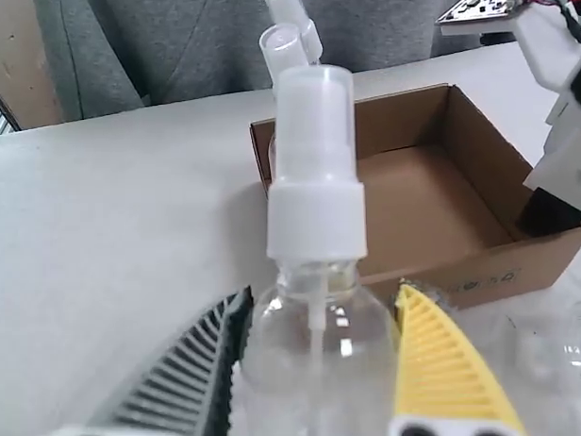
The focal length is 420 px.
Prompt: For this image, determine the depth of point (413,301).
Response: 11.9cm

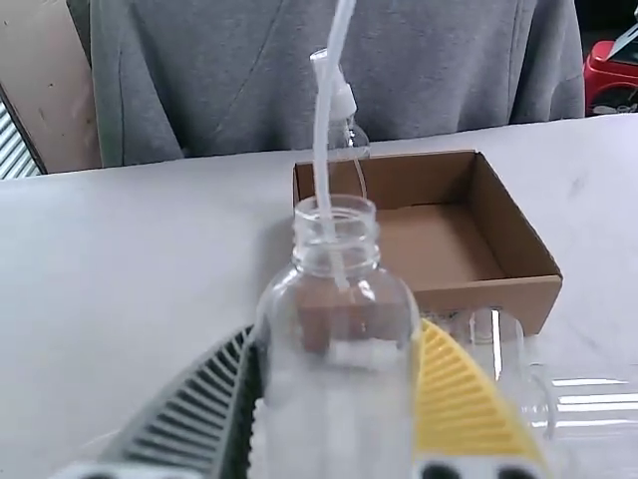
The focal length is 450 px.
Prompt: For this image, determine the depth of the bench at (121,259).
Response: 43.2cm

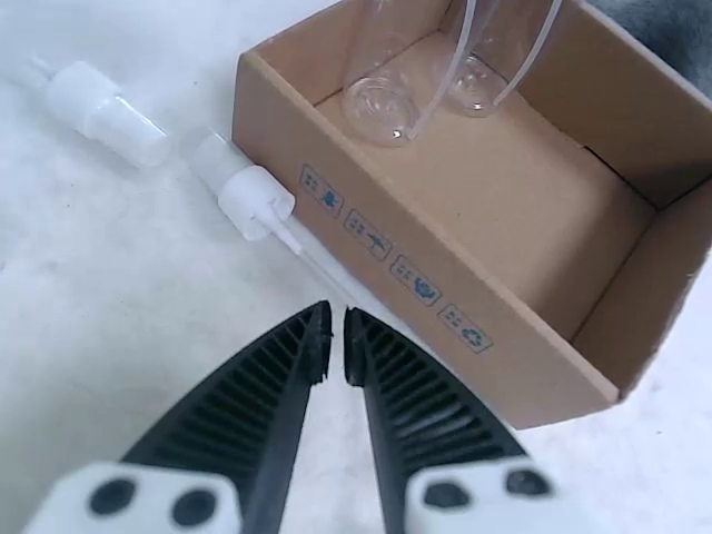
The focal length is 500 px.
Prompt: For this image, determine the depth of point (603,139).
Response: 25.9cm

